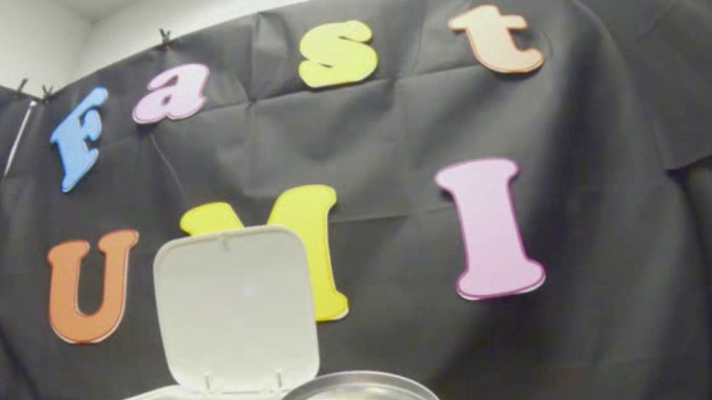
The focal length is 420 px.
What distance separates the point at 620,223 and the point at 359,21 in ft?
2.700

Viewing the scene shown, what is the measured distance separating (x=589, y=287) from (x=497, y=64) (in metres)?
0.574

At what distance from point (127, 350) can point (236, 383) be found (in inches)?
21.29

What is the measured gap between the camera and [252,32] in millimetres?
1059

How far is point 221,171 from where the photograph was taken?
35.04 inches

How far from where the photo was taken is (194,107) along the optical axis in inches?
38.88

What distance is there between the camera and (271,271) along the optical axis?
1.390 ft

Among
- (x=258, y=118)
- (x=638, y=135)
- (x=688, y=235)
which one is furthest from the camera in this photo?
(x=258, y=118)

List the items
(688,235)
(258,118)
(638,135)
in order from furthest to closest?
(258,118) → (638,135) → (688,235)

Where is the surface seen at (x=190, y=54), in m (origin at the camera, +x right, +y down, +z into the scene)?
(-0.474, -0.523, 1.083)

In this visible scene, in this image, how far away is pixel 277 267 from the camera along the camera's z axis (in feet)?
1.390

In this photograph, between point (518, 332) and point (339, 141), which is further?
point (339, 141)

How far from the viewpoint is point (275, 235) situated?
16.96 inches

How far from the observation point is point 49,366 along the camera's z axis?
769 millimetres

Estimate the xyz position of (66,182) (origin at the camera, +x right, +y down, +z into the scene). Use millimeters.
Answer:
(-815, -125, 968)

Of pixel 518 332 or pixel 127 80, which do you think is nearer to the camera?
pixel 518 332

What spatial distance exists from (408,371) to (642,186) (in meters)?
0.624

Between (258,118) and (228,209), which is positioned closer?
(228,209)

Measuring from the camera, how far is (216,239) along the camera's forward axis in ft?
1.437

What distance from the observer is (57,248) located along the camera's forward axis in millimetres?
890

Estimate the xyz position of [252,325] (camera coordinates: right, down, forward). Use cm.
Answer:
(-11.4, 14.8, 41.5)

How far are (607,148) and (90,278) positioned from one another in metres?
1.204

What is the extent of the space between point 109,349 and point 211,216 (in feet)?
1.398
